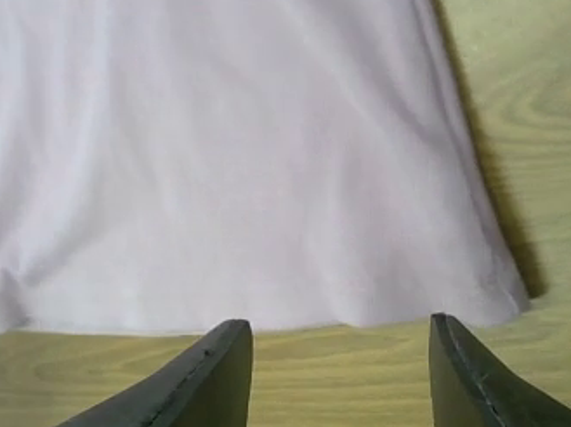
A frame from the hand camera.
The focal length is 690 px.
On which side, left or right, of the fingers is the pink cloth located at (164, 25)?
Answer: Confirmed: left.
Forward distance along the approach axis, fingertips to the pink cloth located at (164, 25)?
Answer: Roughly 181 mm.
